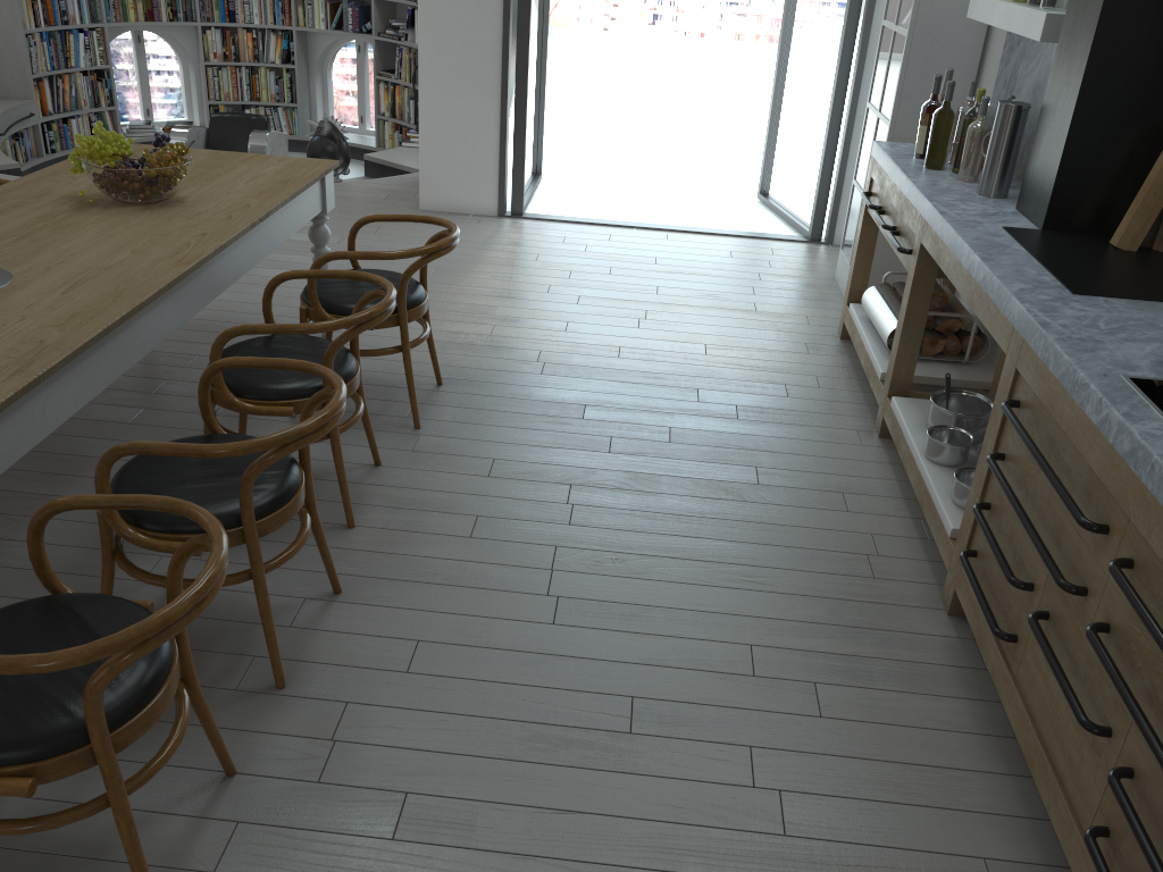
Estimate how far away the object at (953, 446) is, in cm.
345.2
